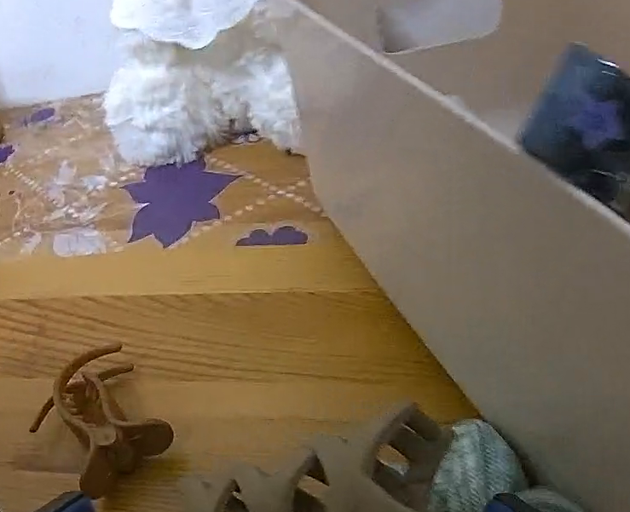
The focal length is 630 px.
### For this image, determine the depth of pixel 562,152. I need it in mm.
111 millimetres.

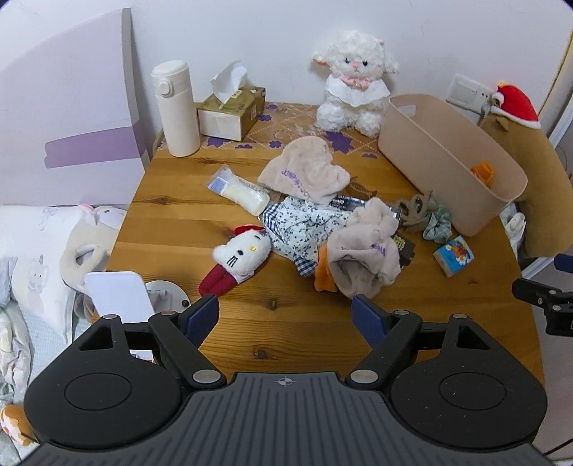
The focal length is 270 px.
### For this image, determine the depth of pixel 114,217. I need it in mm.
655 millimetres.

